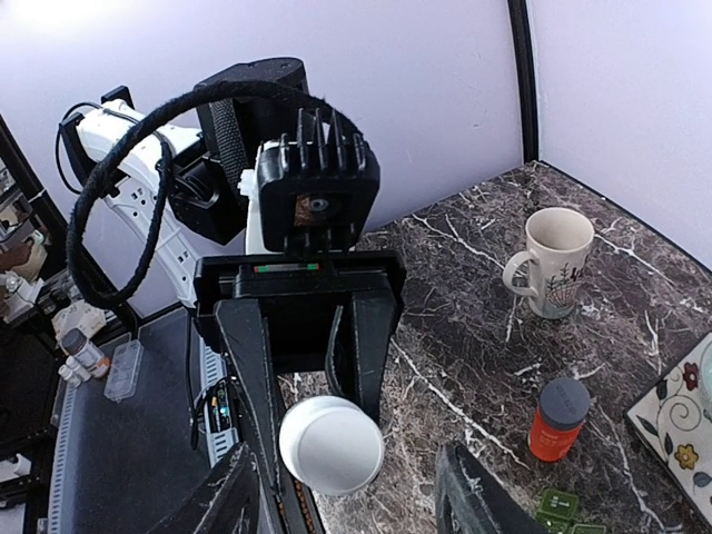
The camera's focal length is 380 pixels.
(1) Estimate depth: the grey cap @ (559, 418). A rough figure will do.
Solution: 29 centimeters
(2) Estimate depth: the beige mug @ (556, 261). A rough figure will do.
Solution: 42 centimeters
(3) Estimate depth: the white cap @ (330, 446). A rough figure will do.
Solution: 10 centimeters
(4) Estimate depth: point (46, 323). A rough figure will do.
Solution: 97 centimeters
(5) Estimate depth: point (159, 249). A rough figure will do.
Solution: 46 centimeters
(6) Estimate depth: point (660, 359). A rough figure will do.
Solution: 38 centimeters
